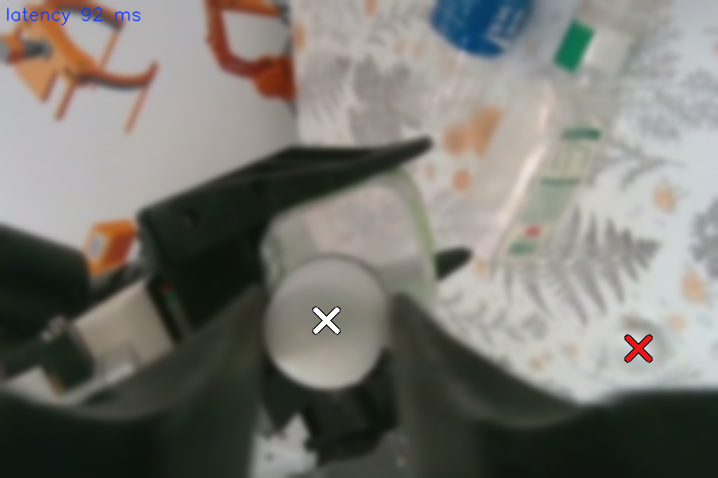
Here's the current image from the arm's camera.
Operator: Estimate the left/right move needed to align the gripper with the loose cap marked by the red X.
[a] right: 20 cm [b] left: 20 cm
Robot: a
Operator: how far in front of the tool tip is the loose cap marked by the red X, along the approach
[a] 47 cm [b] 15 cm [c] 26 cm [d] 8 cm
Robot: d
